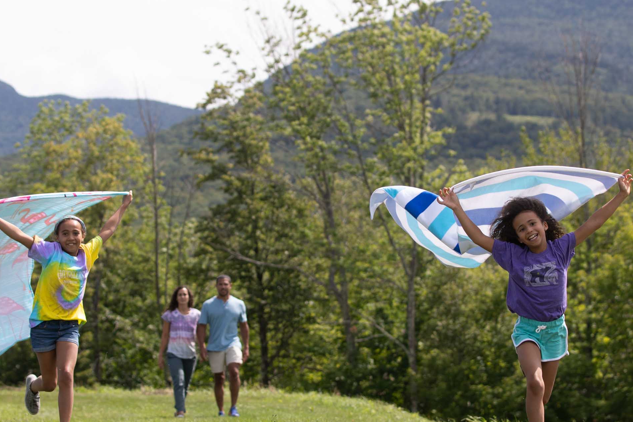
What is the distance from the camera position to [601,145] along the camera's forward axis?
50.3 meters

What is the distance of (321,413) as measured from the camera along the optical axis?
20.6m

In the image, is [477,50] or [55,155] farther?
[55,155]

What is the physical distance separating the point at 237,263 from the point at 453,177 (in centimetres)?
1418

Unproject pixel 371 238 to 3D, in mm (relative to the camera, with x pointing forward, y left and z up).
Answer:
(50469, -3125, -1543)

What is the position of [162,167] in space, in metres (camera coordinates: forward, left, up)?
(56.69, 9.71, 2.72)

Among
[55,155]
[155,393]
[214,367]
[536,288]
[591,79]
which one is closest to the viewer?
[536,288]

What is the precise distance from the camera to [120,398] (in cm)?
2956

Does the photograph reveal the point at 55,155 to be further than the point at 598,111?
Yes

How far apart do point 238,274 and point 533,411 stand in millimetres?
41653

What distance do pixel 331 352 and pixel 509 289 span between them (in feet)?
132

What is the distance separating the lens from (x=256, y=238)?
49.8 meters

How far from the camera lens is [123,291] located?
56.6 m

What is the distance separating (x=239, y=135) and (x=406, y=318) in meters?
13.7

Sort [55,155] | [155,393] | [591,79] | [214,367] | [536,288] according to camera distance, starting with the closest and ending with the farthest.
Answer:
[536,288]
[214,367]
[155,393]
[591,79]
[55,155]

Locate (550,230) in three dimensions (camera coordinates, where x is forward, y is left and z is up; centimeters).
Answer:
(993, -260, -22)

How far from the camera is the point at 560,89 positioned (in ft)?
153

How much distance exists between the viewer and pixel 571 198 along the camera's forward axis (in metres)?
11.4

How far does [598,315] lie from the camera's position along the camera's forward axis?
43799 millimetres

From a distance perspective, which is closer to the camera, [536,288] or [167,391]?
[536,288]

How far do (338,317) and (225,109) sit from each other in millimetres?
13537

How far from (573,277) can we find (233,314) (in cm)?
3207

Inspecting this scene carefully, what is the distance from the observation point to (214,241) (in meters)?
49.0
